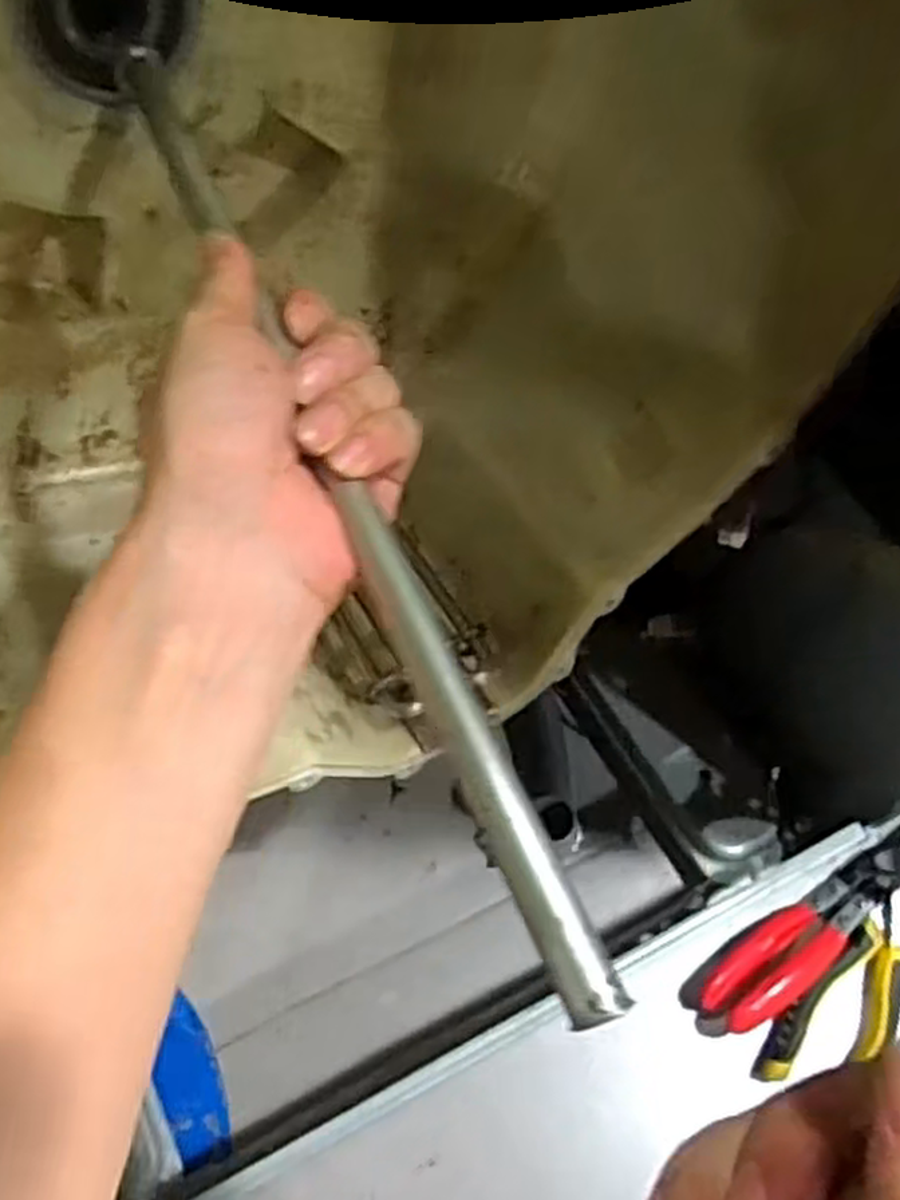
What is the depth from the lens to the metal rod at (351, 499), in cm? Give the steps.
Edge pixels: (123, 55), (609, 1022)
True size across the line of sight ≈ 33.1 cm
Size in the image = √((609 − 123)² + (1022 − 55)²) = 1082 px
Focal length ≈ 940 px
Depth = focal length × true size ÷ size in the image = 940 × 33.1 ÷ 1082 = 28.8 cm
